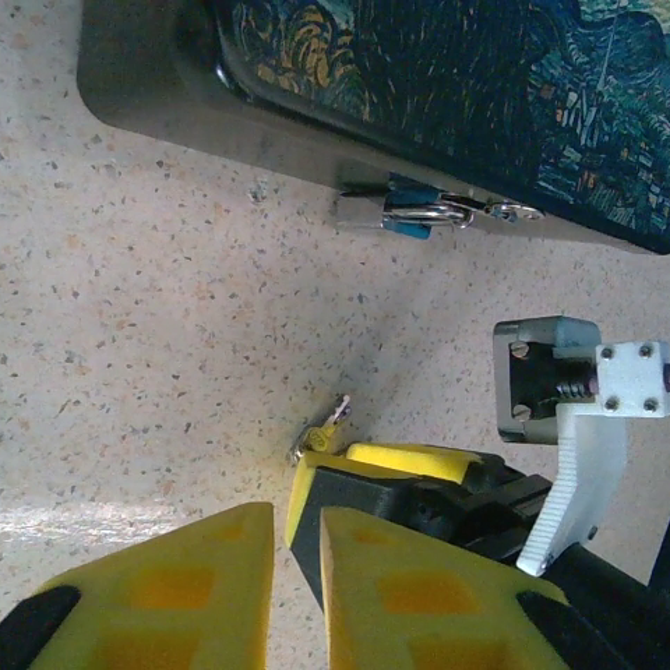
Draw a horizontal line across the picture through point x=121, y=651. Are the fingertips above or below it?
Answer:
Above
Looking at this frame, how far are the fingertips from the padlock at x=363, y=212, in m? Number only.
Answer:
0.146
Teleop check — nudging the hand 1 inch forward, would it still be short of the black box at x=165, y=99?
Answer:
Yes
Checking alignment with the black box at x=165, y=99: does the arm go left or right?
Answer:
left
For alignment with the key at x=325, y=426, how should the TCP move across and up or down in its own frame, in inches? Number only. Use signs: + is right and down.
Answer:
(0.5, 3.2)
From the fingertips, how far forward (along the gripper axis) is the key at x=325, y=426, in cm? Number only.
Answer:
13.9
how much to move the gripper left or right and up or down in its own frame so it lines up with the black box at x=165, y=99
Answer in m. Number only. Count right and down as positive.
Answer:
(-0.031, -0.064)
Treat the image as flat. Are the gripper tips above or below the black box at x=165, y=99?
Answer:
Below
